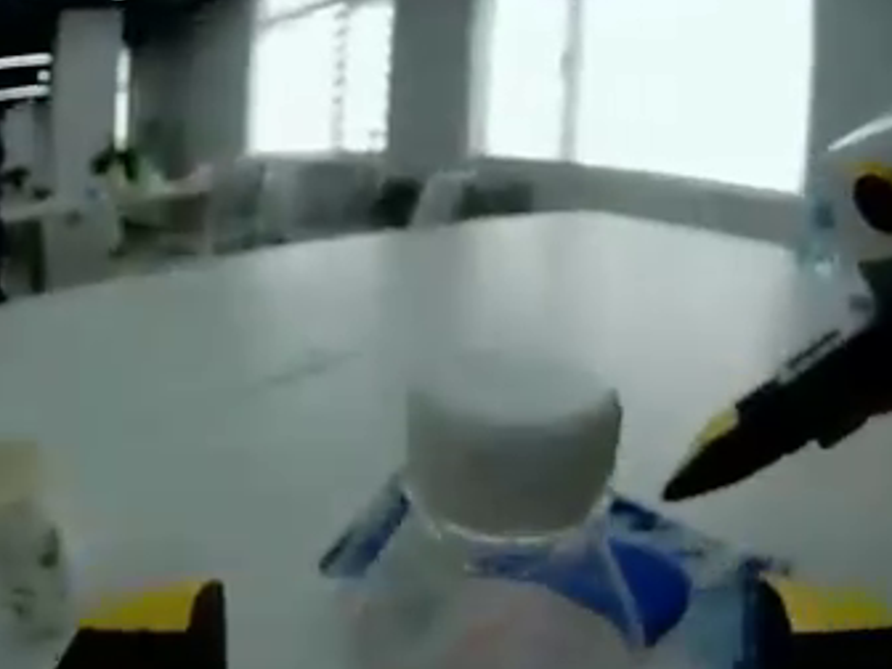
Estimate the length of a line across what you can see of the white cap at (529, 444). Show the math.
Physical size ≈ 3.0 cm
Edge pixels: (407, 444), (617, 444)
Size in pixels = 617 − 407 = 210 px
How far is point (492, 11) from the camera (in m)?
2.660
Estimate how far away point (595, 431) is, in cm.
7.6
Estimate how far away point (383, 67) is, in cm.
318.2
